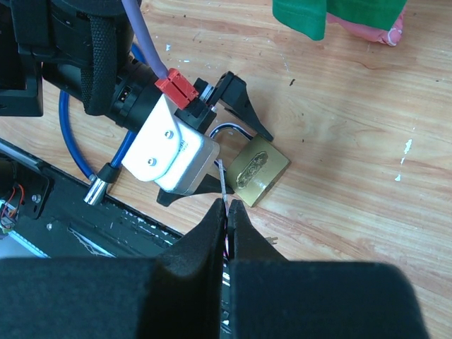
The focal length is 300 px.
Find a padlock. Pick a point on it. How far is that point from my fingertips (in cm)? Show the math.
Where the fingertips would meet: pixel (230, 207), depth ≈ 14.9 cm
Padlock: pixel (260, 164), depth ≈ 33.2 cm
Forward = object depth - fingertip depth = 33.2 - 14.9 = 18.3 cm
Right of the fingertips ≈ 2.6 cm
Down from the fingertips ≈ -2.3 cm
Straight-line distance = sqrt(forward^2 + right^2 + down^2) = sqrt(18.3^2 + 2.6^2 + (-2.3)^2) = 18.6 cm
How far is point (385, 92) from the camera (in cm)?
30.7
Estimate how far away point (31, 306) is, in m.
0.031
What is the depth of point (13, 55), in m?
0.216
